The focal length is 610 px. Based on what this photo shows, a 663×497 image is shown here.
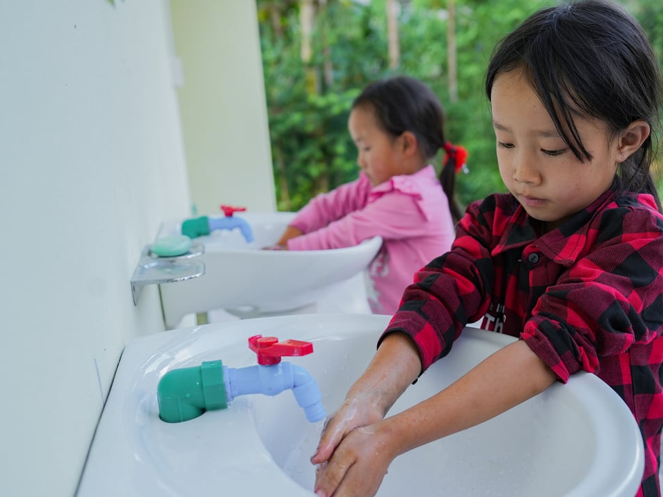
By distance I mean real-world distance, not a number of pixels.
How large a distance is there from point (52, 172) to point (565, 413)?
0.51 meters

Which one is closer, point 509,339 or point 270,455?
point 270,455

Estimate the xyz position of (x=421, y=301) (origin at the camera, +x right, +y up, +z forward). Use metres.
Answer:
(0.11, -0.06, 0.75)

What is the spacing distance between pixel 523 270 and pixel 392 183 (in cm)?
67

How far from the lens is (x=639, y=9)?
17.9ft

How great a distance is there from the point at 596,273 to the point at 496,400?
18 cm

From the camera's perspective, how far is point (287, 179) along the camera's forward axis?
15.5ft

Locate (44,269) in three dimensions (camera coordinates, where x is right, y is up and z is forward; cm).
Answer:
(-21, -2, 47)

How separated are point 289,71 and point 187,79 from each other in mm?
1995

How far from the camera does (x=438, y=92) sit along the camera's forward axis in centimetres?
512

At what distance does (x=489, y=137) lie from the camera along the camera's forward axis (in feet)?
17.0

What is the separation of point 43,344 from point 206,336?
27cm

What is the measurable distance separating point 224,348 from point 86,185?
0.23 m

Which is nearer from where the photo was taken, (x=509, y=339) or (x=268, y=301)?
(x=509, y=339)

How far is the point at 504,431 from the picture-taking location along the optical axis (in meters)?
0.67

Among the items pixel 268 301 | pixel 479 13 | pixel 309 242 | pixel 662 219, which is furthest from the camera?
pixel 479 13

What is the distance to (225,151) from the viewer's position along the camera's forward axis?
2601 mm

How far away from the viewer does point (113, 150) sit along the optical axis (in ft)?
2.61

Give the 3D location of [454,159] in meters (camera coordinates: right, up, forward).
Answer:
(0.31, 0.23, 1.53)

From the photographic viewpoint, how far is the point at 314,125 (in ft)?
14.7

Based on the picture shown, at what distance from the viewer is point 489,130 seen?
189 inches

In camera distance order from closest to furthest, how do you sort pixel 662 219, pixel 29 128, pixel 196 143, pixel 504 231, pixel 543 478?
1. pixel 29 128
2. pixel 543 478
3. pixel 662 219
4. pixel 504 231
5. pixel 196 143

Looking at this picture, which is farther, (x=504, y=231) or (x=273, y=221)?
(x=273, y=221)
